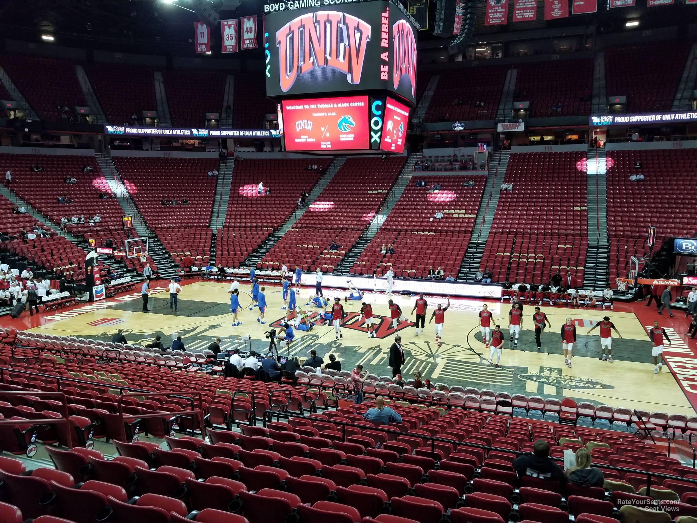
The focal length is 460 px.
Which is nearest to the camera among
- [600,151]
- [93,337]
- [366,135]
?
[366,135]

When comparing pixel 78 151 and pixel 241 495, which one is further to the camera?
pixel 78 151

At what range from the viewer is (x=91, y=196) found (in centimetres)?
3222

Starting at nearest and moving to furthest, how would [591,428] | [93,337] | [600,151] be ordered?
[591,428], [93,337], [600,151]

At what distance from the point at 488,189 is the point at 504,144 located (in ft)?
21.5

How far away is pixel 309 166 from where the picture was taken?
3847cm

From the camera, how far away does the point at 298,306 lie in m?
21.9

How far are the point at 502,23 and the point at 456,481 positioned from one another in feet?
91.0

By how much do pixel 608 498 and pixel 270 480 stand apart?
3.64 meters

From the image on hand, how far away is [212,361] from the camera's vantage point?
539 inches

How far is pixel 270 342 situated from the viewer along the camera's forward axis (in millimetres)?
15898

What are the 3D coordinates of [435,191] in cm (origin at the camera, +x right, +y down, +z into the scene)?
(611, -493, 3225)

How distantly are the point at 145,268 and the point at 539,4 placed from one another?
32.3 meters

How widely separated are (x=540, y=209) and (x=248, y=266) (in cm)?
1860

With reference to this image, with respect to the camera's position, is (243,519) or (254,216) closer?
(243,519)

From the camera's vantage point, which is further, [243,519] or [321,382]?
[321,382]

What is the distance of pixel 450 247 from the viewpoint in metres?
27.1

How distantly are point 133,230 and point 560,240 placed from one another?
1064 inches

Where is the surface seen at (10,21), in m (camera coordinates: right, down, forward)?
(-25.91, -18.36, 35.31)

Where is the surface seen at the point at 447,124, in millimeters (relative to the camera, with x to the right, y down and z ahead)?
(7317, -10073, 33875)

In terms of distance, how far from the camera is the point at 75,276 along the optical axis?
24547 mm

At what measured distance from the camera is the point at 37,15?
113 feet

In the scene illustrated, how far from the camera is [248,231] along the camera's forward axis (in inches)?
1287
